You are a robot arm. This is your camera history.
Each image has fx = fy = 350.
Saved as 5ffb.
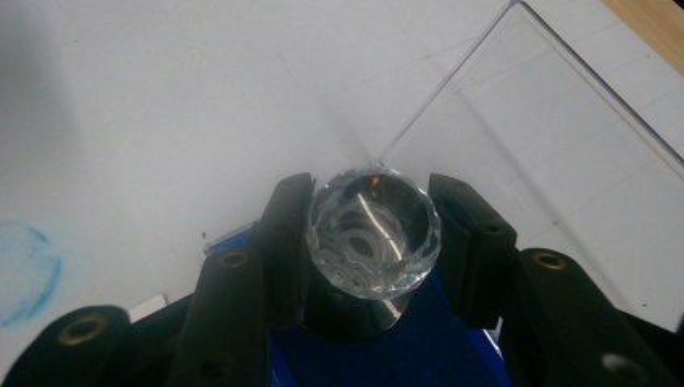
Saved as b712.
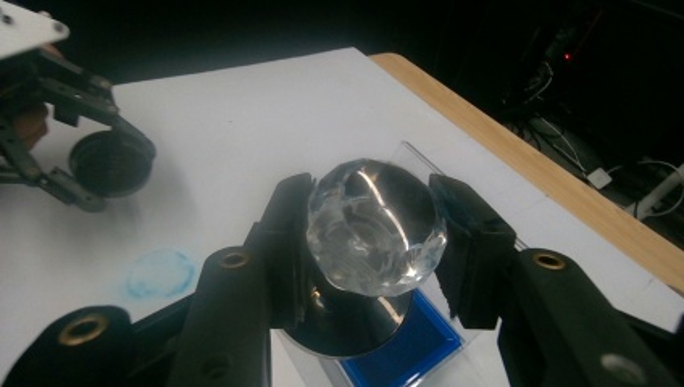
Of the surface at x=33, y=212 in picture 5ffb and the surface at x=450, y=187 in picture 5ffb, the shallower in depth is the surface at x=450, y=187 in picture 5ffb.
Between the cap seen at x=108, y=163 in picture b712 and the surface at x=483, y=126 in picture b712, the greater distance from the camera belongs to the surface at x=483, y=126 in picture b712.
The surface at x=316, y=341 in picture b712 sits 9.8cm from the camera.
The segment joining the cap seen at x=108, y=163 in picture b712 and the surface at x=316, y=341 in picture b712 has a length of 24.6cm.
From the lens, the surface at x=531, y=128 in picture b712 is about 180.1cm away.
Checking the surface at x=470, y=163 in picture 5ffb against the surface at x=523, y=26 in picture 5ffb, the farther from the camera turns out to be the surface at x=523, y=26 in picture 5ffb.
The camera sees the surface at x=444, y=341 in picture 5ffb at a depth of 13.9cm.
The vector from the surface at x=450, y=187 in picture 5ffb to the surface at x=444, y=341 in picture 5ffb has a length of 7.6cm.
